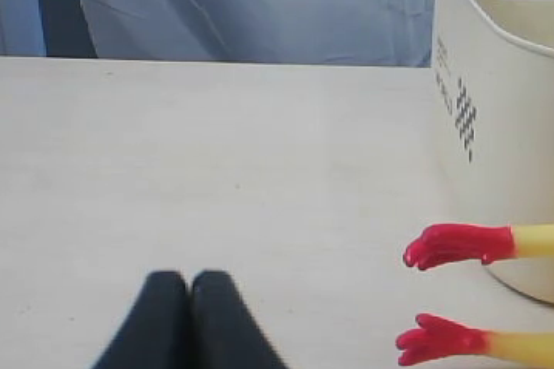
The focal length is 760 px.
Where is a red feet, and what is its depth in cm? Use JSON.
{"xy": [440, 337], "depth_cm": 34.4}
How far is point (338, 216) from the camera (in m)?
0.478
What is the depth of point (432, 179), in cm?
51.1
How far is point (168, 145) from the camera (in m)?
0.567
